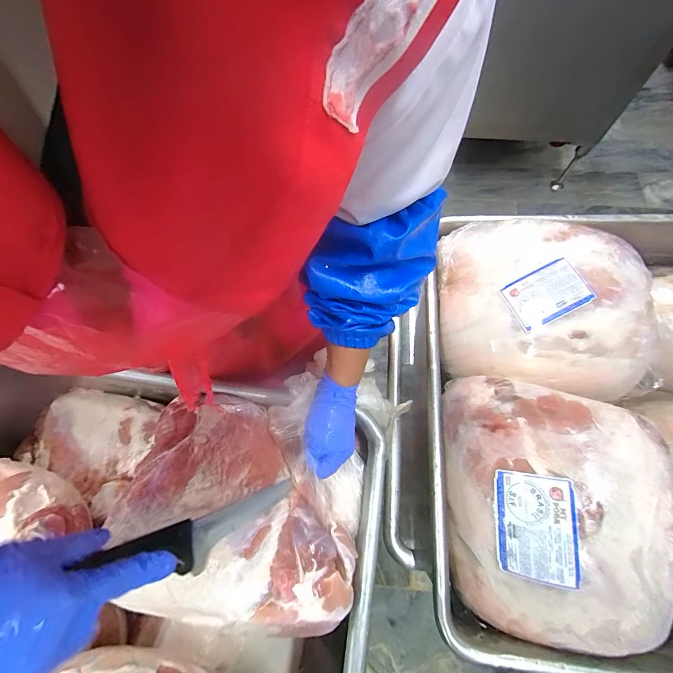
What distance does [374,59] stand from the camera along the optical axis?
0.123m

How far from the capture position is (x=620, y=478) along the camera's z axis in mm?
366

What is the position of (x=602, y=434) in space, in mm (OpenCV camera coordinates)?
(301, 111, 389)

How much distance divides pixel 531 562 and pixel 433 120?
43.8cm

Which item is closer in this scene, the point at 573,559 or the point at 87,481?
the point at 573,559

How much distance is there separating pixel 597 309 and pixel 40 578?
633mm

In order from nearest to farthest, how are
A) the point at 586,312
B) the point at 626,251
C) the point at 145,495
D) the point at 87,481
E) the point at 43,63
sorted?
the point at 43,63 → the point at 145,495 → the point at 586,312 → the point at 626,251 → the point at 87,481

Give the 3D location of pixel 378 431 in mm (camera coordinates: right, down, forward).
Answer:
(53, 121, 442)

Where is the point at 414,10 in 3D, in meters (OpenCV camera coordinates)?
(0.026, -0.109, 0.113)

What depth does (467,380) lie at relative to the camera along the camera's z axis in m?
0.509

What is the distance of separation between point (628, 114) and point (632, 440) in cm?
203.4

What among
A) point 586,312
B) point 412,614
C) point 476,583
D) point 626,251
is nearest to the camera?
point 476,583

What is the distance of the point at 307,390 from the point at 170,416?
18.0 cm

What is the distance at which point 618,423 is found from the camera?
15.61 inches

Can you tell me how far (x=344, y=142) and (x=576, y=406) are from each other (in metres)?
0.440

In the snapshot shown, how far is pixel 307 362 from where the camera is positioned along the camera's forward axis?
554 mm

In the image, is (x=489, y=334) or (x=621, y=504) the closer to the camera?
(x=621, y=504)

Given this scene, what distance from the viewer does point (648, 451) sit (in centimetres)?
37.6

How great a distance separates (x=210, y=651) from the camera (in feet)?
1.737

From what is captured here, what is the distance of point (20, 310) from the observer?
0.499ft

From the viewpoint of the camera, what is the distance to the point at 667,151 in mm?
1542

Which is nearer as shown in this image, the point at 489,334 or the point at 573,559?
the point at 573,559

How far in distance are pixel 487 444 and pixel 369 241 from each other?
0.299 meters
